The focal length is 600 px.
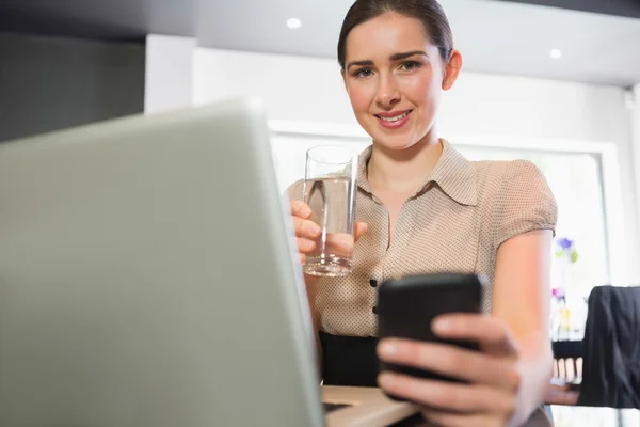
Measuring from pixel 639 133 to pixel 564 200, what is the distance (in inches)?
26.0

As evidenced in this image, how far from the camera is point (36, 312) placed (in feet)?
1.57

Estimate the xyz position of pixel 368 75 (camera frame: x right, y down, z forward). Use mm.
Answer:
(90, -256, 1111)

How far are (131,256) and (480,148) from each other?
381 centimetres

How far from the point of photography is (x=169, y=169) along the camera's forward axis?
413 mm

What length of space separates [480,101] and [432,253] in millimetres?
3074

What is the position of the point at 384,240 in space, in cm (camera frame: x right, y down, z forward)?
(12, 5, 111)

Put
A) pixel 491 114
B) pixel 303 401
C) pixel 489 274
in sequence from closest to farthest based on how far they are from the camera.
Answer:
pixel 303 401 → pixel 489 274 → pixel 491 114

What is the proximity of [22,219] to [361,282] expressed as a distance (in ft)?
2.28

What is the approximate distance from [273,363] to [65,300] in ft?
0.60

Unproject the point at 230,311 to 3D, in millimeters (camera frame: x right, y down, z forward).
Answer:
(-61, 66, 408)

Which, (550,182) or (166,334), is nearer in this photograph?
(166,334)

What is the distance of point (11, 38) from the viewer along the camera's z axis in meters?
3.37

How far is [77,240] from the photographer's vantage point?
46cm

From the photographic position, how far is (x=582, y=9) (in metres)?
3.23

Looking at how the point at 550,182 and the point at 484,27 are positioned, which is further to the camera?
the point at 550,182

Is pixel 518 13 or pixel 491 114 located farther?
pixel 491 114

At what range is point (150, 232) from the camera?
43cm

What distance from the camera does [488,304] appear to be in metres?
1.01

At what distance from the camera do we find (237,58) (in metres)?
3.61

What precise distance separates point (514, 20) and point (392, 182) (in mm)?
2469

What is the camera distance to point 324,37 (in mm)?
3410

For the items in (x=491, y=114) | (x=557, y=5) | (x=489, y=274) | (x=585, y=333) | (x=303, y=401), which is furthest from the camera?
(x=491, y=114)
